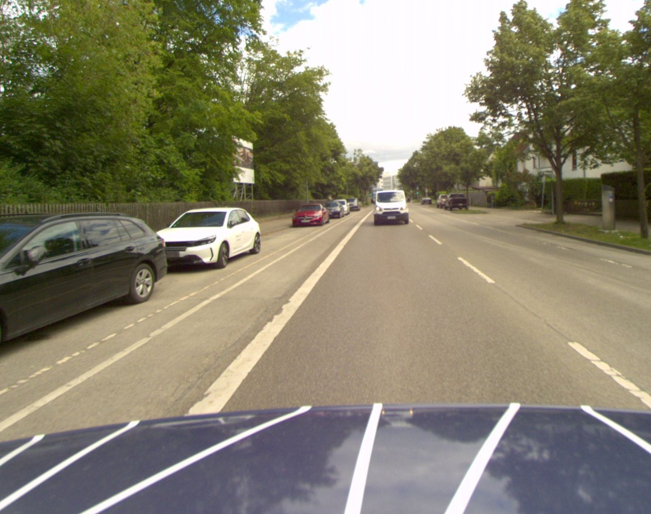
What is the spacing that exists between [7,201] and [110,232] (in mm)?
5588

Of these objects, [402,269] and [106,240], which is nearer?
[106,240]

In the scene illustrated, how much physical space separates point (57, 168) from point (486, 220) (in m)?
20.8

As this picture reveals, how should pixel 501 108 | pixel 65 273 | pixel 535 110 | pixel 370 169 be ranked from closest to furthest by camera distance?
pixel 65 273 < pixel 535 110 < pixel 501 108 < pixel 370 169

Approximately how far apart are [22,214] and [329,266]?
7.37 metres

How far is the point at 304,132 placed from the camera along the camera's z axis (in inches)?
1257

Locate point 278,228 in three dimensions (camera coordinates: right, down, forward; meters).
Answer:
(-2.46, -1.65, 23.32)

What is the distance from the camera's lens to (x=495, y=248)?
11.6 metres

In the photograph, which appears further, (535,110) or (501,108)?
(501,108)

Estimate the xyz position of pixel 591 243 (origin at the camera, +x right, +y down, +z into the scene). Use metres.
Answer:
(8.36, -0.40, 11.78)

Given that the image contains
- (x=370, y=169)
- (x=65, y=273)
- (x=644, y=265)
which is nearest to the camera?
(x=65, y=273)

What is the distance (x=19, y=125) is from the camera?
11.7 metres

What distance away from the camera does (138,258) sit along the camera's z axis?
6.88 metres

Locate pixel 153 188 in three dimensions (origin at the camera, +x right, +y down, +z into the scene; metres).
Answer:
(-7.02, -2.95, 17.82)

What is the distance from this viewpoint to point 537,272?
26.5 feet

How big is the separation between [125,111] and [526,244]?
1390cm

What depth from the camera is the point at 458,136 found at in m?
69.6

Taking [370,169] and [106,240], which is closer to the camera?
[106,240]

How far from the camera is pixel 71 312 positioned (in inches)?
220

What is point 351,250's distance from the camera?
13.2 meters

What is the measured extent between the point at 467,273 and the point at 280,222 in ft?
71.5

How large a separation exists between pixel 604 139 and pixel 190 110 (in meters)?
19.2

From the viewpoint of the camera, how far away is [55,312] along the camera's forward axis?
17.6ft
